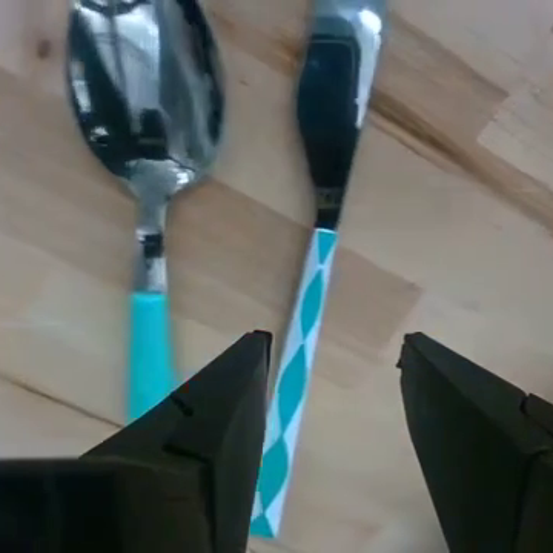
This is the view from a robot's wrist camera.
forward reach from the gripper tips to the knife (cm) = 4
the spoon at column 143, row 63 lateral position vs fingertips (cm) = left 5
the teal-and-white striped utensil handle at column 284, row 421 fingertip range (cm) = 7
the spoon at column 143, row 63 depth (from camera) (cm) = 12
fingertip line-up move for the knife (cm) = left 0, up 5
